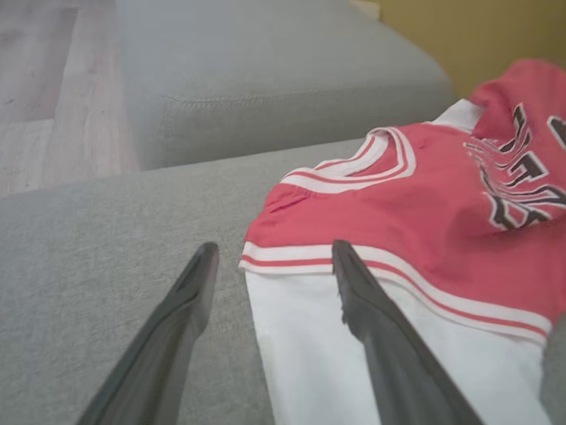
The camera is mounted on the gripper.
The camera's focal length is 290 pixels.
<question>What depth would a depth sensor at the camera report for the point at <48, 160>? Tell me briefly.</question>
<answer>728 millimetres from the camera.</answer>
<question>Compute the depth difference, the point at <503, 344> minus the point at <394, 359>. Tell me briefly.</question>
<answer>The gap is 63 millimetres.</answer>
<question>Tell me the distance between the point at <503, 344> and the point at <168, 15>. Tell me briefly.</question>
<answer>Around 633 millimetres, point to point.</answer>
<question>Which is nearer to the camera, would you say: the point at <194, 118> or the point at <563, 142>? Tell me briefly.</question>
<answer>The point at <563, 142> sits closer.</answer>
